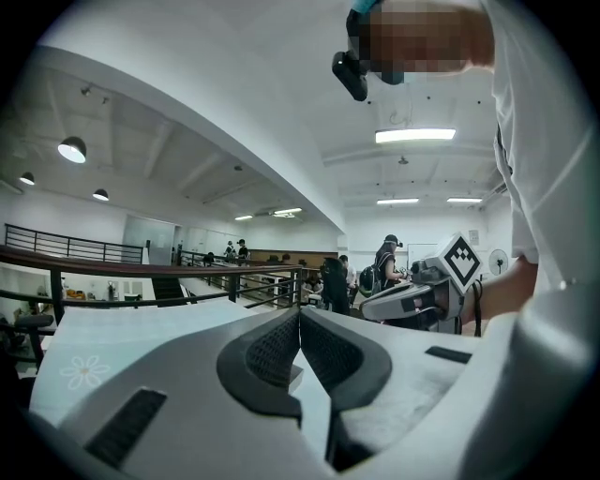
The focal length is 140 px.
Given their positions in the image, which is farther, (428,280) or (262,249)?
(262,249)

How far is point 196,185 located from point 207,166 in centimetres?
156.3

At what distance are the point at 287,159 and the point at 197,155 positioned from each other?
3063 mm

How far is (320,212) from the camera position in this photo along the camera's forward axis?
10.433 feet

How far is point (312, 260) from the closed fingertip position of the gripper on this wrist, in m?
5.96

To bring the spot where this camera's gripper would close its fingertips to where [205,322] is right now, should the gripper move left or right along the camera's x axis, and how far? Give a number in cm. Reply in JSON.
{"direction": "left", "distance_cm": 49.7}

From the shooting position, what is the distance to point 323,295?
253.5 cm

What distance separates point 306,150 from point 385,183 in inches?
115.51

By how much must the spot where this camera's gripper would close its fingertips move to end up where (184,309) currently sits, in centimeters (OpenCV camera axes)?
(-69.8, 36.4, 54.8)

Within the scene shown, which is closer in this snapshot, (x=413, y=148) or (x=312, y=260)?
(x=413, y=148)

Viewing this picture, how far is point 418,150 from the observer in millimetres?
2205

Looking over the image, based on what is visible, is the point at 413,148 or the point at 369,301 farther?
the point at 413,148

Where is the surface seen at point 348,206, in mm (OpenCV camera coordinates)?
(1973, -1365, 5533)

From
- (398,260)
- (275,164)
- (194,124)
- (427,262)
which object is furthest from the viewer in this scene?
(398,260)

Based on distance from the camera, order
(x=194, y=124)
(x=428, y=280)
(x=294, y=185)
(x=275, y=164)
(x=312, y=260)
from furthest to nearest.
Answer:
(x=312, y=260) > (x=294, y=185) > (x=275, y=164) > (x=194, y=124) > (x=428, y=280)

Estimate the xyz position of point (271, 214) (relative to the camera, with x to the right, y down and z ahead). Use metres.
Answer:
(-1.180, -1.078, 5.770)

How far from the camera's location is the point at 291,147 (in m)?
2.02

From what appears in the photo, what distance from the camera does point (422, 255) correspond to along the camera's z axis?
410.5 cm

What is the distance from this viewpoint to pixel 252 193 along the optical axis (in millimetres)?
5123

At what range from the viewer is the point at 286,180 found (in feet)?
6.17

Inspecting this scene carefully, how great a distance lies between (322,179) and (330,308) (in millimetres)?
2841

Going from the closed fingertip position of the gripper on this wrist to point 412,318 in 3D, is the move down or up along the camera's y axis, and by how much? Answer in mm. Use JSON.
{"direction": "down", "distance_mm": 68}

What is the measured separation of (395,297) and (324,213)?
10.662 feet

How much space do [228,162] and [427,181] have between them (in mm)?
5940

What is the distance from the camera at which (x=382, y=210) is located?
4996 millimetres

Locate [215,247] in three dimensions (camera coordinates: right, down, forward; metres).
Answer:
(-3.966, 0.369, 6.076)

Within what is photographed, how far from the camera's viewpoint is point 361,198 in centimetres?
467.3
